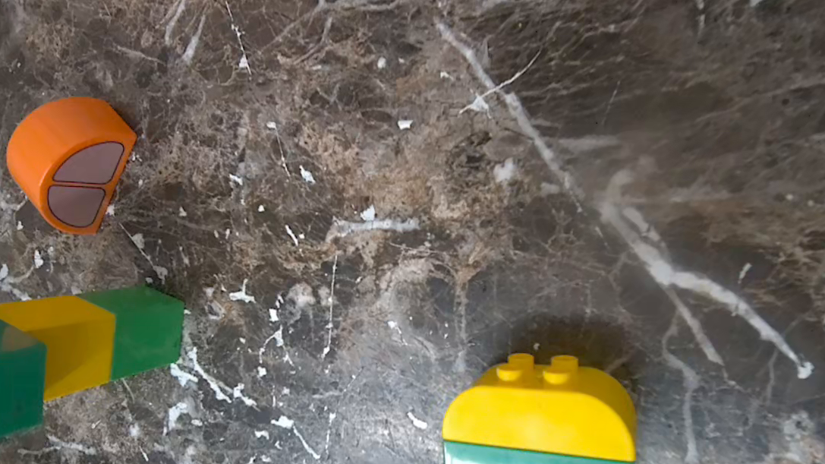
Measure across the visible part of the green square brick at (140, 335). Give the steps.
True size: about 4.0 cm
Edges: (129, 287), (149, 369)
Size in pixels = sqrt((149 - 129)^2 + (369 - 287)^2) = 84 px
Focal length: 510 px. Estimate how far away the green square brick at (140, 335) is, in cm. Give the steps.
Distance = focal length * true size / size in pixels = 510 * 4.0 / 84 = 24.3 cm
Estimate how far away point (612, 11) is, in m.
0.175
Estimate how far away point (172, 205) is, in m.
0.267
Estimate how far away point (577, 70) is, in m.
0.182
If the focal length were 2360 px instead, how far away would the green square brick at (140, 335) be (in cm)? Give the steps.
Distance = focal length * true size / size in pixels = 2360 * 4.0 / 84 = 112.4 cm
